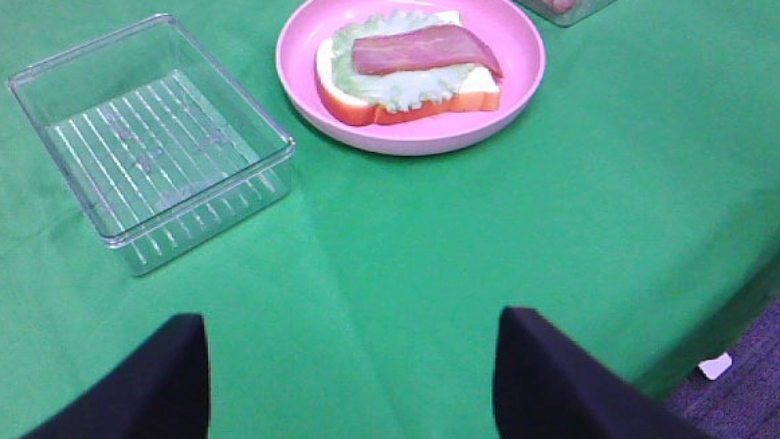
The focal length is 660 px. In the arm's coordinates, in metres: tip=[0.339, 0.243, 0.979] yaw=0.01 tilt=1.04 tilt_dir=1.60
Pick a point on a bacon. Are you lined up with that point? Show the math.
Bacon: at (441, 44)
Where the gripper would land if lowered vertically: below the picture
Error right in the picture ≈ 0.071 m
Error up in the picture ≈ 0.358 m
Picture right, in the arm's axes = (cos(yaw), sin(yaw)) = (cos(0.01), sin(0.01)) = (1.000, 0.010)
Picture up, in the arm's axes = (-sin(yaw), cos(yaw)) = (-0.010, 1.000)
Move = error right · picture right + error up · picture up = 0.071 · (1.000, 0.010) + 0.358 · (-0.010, 1.000) = (0.067, 0.359) m
Target = tip + move = (0.339, 0.243) + (0.067, 0.359) = (0.406, 0.602) m
Distance to move = √(0.067² + 0.359²) = 0.365 m
Lined up (within 0.02 m)? 0.365 ≥ 0.02, so no
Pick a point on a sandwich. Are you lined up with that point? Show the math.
Sandwich: at (402, 65)
Where the gripper would land if lowered vertically: below the picture
Error right in the picture ≈ 0.039 m
Error up in the picture ≈ 0.340 m
Picture right, in the arm's axes = (cos(yaw), sin(yaw)) = (cos(0.01), sin(0.01)) = (1.000, 0.010)
Picture up, in the arm's axes = (-sin(yaw), cos(yaw)) = (-0.010, 1.000)
Move = error right · picture right + error up · picture up = 0.039 · (1.000, 0.010) + 0.340 · (-0.010, 1.000) = (0.036, 0.340) m
Target = tip + move = (0.339, 0.243) + (0.036, 0.340) = (0.375, 0.583) m
Distance to move = √(0.036² + 0.340²) = 0.342 m
Lined up (within 0.02 m)? 0.342 ≥ 0.02, so no
